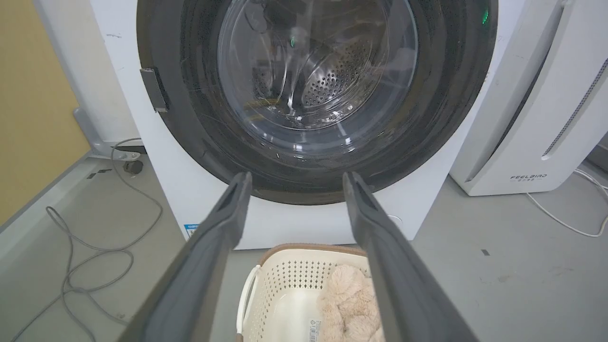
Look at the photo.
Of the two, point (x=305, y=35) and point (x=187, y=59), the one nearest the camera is point (x=187, y=59).
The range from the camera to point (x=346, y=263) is 49 centimeters.
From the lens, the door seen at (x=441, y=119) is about 37 centimeters away.
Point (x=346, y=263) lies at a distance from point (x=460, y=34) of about 45 centimeters.
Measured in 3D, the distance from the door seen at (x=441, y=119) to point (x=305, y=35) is 26 centimeters.
